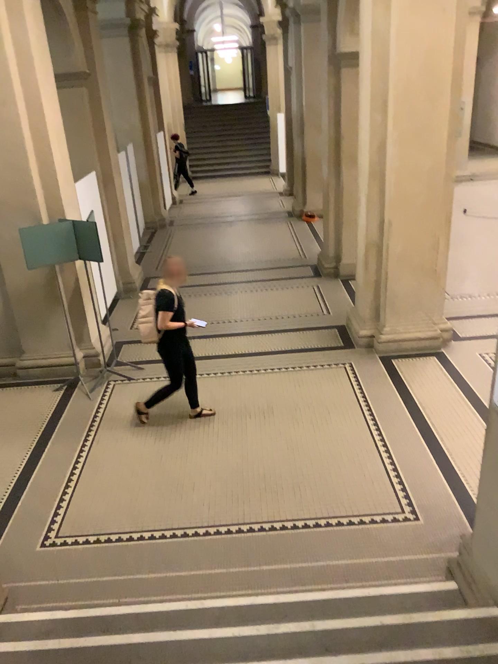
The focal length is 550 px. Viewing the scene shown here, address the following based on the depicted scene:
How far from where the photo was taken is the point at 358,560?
3.65m

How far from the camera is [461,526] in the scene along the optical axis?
3.86m

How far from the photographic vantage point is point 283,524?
13.2 ft

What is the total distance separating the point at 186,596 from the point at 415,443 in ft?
7.79

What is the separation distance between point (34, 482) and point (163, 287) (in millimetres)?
1946

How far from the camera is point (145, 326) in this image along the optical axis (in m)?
4.80

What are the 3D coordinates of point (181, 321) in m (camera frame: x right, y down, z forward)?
(-0.58, -0.03, 4.82)

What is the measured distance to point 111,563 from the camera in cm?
377

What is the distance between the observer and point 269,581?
3.49 metres

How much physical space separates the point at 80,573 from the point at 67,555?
0.65ft

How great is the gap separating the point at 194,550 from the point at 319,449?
145cm

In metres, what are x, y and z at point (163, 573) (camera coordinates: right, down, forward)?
(-0.56, 1.64, 3.65)

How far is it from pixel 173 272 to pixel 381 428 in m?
2.32

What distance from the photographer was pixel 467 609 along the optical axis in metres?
2.97

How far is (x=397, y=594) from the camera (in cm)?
322

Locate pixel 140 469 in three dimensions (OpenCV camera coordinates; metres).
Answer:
(-0.91, 1.22, 4.66)

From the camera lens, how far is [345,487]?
431cm
